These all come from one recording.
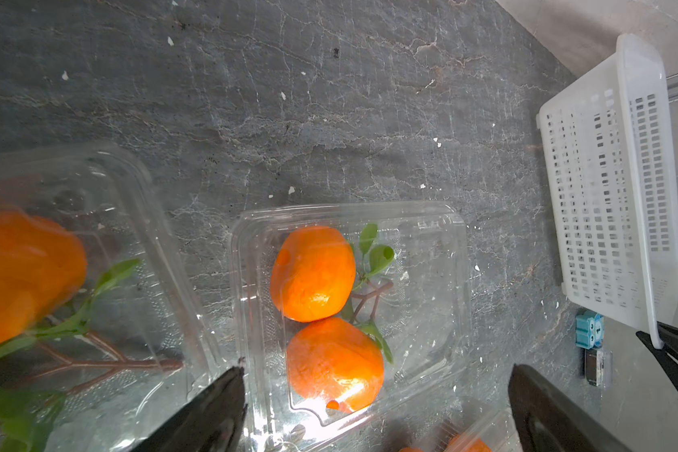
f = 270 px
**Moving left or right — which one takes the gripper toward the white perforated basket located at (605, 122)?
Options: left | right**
right

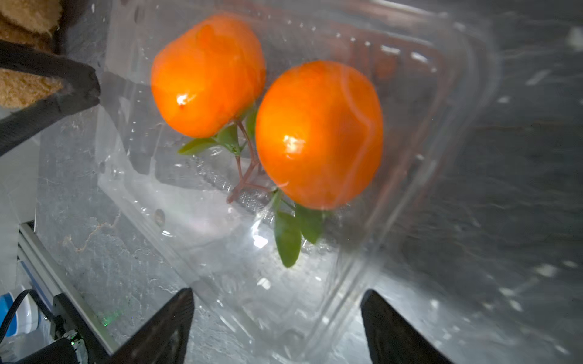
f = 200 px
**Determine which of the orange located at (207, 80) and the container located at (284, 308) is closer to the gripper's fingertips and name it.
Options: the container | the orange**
the container

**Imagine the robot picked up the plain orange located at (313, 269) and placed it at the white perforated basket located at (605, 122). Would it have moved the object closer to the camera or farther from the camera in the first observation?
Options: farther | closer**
farther

